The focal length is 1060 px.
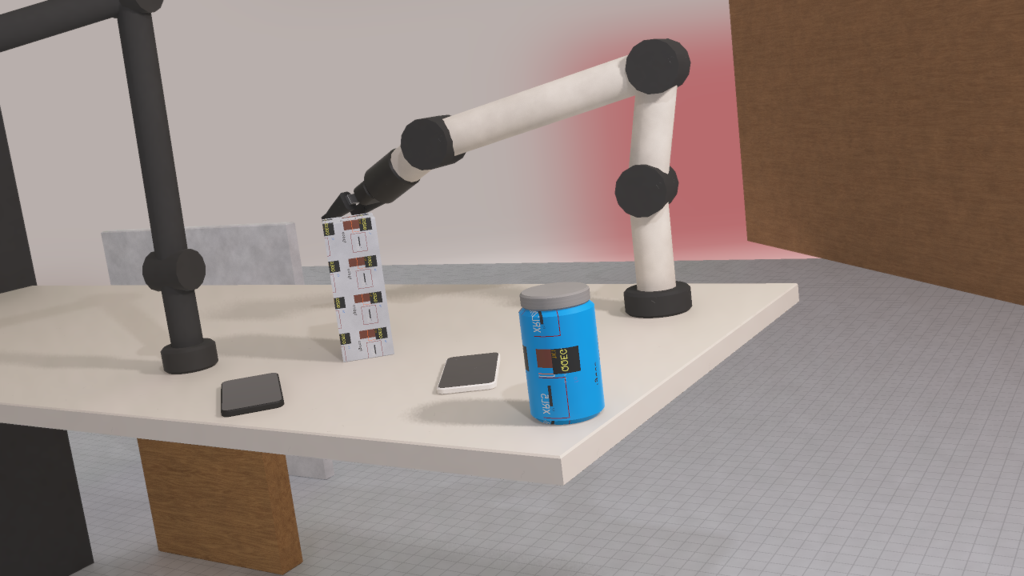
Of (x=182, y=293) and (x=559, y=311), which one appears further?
(x=182, y=293)

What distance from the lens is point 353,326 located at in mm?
1447

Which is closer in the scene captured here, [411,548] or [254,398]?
[254,398]

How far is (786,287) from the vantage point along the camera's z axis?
5.208 feet

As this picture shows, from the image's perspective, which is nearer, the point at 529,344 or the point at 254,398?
the point at 529,344

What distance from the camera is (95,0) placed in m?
1.410

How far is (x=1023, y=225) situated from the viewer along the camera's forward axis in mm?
4116

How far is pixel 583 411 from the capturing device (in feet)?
3.526

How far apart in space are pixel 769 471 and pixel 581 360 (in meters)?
1.915

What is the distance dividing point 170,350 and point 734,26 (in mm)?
5217

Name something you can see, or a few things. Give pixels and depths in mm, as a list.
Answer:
- jar (561, 353): 1060 mm
- phone (470, 374): 1285 mm

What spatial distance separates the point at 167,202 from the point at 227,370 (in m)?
0.248

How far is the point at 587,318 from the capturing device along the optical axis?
1.068m

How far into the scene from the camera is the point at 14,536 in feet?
8.454

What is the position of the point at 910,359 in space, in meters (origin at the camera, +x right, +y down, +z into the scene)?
(1.375, 0.247, 3.665)

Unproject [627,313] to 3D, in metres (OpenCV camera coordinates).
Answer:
(0.166, 0.036, 1.523)

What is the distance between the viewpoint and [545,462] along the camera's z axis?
1.000 metres

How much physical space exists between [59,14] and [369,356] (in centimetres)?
60.7
